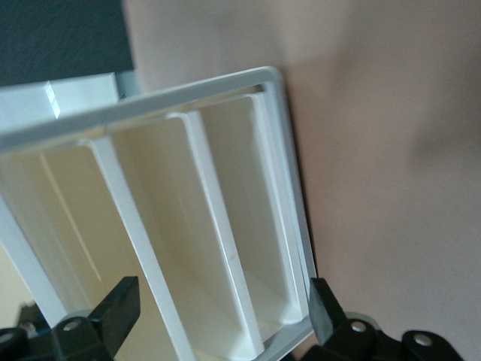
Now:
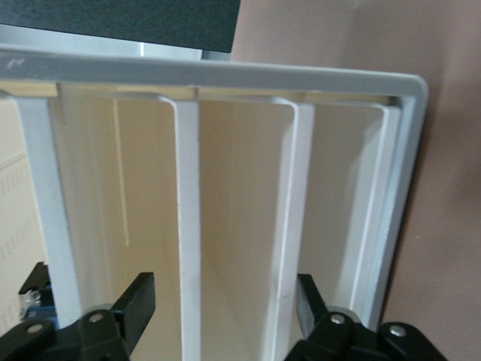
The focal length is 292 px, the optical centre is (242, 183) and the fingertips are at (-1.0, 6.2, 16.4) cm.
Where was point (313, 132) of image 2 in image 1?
[207, 129]
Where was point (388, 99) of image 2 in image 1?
[254, 88]
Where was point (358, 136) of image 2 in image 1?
[246, 119]
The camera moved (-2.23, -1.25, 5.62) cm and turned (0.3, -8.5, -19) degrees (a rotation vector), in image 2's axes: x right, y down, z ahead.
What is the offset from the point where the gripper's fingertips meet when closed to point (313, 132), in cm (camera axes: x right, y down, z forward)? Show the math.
Match in image 1: (207, 129)
Lens distortion: small
With the camera's turn undone = (207, 129) rotated by (-0.3, 8.5, 19) degrees = (269, 129)
Shift in x = 269 − 313 = -44 px
Pixels from centre = 269 − 242 = 27 px
Depth = (focal length × move right − pixels from centre × move ahead) / shift = (292 × (-2.23) − 27 × 5.62) / (-44) = (-651.16 − 151.74) / (-44) = -802.9 / (-44) = 18.2 cm
Right of the camera = (x − centre x) × depth / focal length = (313 − 242) × 18.2 / 292 = 4.4 cm
Down from the camera = (y − centre y) × depth / focal length = (132 − 183) × 18.2 / 292 = -3.2 cm
Offset = (right, down, depth) − fingertips = (4.4, -3.2, 18.2) − (-1.0, 6.2, 16.4) = (5.4, -9.4, 1.8) cm
Is that point where the fingertips would close? no
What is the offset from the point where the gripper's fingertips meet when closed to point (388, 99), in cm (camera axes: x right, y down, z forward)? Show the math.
Match in image 1: (254, 88)
Lens distortion: small
With the camera's turn undone = (254, 88) rotated by (-0.3, 8.5, 19) degrees = (328, 104)
Shift in x = 328 − 388 = -60 px
Pixels from centre = 328 − 242 = 86 px
Depth = (focal length × move right − pixels from centre × move ahead) / shift = (292 × (-2.23) − 86 × 5.62) / (-60) = (-651.16 − 483.32) / (-60) = -1134.48 / (-60) = 18.9 cm
Right of the camera = (x − centre x) × depth / focal length = (388 − 242) × 18.9 / 292 = 9.4 cm
Down from the camera = (y − centre y) × depth / focal length = (99 − 183) × 18.9 / 292 = -5.4 cm
Offset = (right, down, depth) − fingertips = (9.4, -5.4, 18.9) − (-1.0, 6.2, 16.4) = (10.4, -11.6, 2.5) cm
Is that point where the fingertips would close? no
